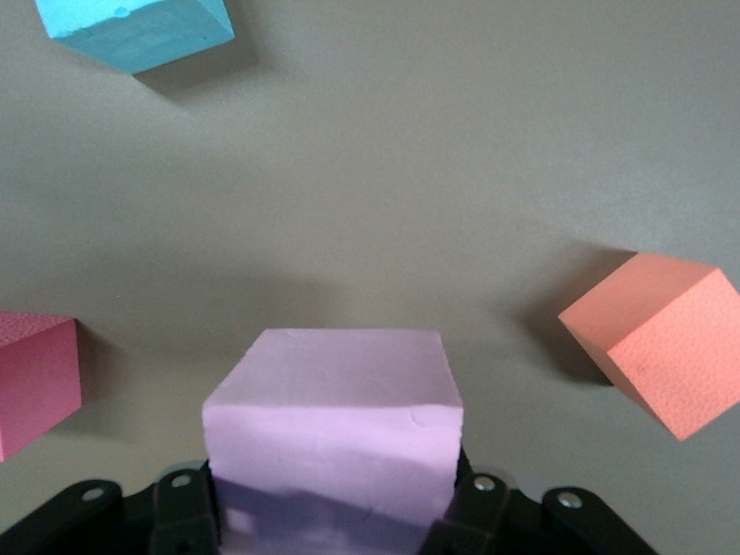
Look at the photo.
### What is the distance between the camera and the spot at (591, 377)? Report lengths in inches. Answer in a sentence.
From where the picture was taken, the spot at (591, 377) is about 10.5 inches away.

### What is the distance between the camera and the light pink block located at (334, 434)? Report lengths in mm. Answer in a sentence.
From where the picture was taken, the light pink block located at (334, 434) is about 105 millimeters away.

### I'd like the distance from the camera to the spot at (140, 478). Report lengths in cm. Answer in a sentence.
Seen from the camera, the spot at (140, 478) lies at a depth of 28.6 centimeters.

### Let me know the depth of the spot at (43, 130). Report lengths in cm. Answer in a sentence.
Measured from the camera, the spot at (43, 130) is 24.5 centimeters away.

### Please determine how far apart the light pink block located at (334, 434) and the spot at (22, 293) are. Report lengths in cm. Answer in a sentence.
As the crow flies, the light pink block located at (334, 434) to the spot at (22, 293) is 25.5 centimeters.

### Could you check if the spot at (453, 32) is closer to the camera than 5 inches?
No

